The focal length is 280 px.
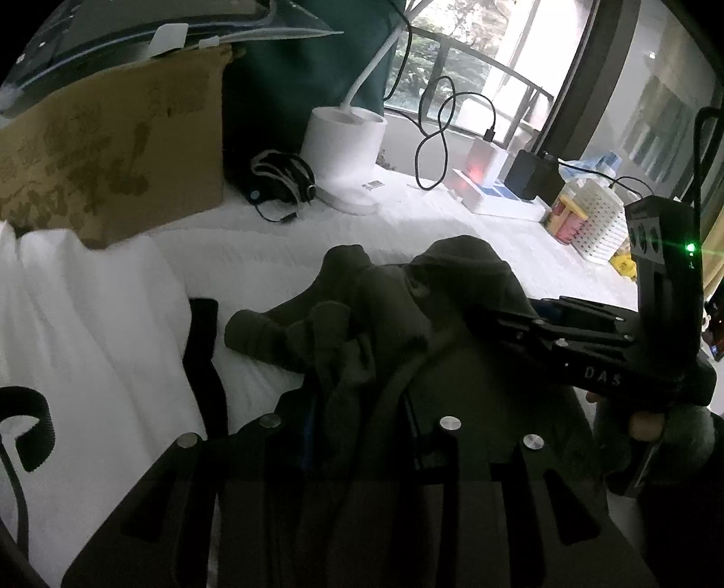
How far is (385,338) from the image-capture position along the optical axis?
0.10 m

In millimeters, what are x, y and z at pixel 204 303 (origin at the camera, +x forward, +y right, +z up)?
(138, -87, -2)

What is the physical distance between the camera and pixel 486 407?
0.423ft

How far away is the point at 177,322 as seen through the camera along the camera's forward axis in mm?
105

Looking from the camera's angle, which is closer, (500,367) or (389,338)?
(389,338)

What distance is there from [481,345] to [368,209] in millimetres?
150

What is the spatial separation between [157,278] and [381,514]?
133 mm

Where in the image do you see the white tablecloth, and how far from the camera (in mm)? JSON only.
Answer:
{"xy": [407, 226], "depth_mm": 242}

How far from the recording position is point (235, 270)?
162 millimetres

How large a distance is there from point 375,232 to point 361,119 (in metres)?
0.11

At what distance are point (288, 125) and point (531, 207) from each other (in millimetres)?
335

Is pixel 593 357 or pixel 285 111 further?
pixel 285 111

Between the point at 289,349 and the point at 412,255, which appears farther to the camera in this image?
the point at 412,255

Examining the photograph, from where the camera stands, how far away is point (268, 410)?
4.61 inches

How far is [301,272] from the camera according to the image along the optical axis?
6.86 inches

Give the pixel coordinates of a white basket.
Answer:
(597, 222)

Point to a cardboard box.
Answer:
(113, 149)

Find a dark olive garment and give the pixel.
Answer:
(407, 317)

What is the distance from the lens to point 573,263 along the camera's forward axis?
0.31 metres

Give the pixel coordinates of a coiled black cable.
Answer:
[281,181]

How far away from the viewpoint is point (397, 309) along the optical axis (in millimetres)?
103

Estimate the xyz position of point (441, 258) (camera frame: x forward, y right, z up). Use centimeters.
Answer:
(15.8, 4.8, 2.5)
